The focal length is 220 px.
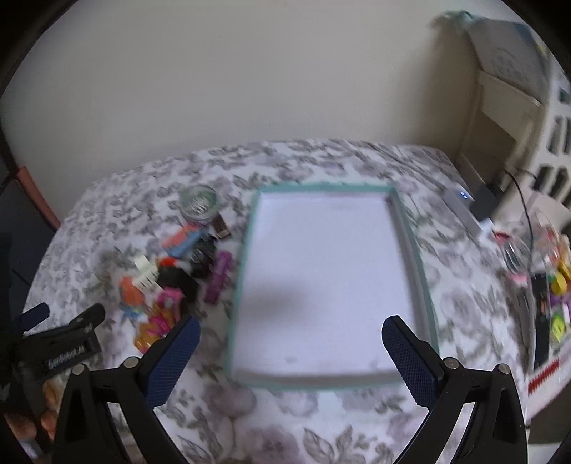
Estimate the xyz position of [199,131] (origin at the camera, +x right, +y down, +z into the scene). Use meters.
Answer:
(-0.248, -0.331, 0.504)

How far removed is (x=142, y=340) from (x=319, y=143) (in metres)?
0.523

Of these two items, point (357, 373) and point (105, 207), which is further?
point (105, 207)

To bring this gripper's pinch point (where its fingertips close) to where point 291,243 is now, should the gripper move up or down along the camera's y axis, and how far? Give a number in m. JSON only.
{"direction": "up", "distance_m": 0.048}

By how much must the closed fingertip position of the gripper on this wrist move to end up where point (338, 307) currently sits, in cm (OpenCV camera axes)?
(5.8, 3.1, 12.7)

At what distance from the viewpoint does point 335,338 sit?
235 mm

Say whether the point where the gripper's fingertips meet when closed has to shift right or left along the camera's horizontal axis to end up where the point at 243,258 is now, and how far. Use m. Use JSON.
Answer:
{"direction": "left", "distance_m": 0.060}

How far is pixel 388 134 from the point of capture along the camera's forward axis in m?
0.472

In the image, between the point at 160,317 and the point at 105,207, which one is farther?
the point at 105,207

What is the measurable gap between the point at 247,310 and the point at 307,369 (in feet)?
0.338

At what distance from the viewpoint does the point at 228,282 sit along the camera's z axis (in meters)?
0.294

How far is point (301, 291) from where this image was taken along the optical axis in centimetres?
27.4

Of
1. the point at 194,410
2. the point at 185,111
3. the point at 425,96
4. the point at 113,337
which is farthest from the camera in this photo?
the point at 185,111

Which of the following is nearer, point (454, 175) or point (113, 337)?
point (113, 337)

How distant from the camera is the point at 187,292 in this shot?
0.265m

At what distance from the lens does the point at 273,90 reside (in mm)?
418

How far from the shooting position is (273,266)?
0.299m

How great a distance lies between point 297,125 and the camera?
19.06 inches

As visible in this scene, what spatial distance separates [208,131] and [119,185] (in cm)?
33.8

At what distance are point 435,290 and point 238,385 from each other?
0.281 metres

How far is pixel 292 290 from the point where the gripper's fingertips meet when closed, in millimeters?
147

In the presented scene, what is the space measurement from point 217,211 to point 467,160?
0.642 meters

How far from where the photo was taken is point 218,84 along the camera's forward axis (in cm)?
40.4

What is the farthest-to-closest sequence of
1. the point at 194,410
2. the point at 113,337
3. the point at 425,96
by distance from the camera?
1. the point at 425,96
2. the point at 113,337
3. the point at 194,410

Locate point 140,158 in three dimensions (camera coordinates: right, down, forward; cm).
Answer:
(-49.2, -30.9, 55.5)

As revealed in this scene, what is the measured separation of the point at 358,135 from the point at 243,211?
1.184 feet

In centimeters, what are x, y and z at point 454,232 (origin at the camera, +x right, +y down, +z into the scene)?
(28.7, -3.3, 30.2)
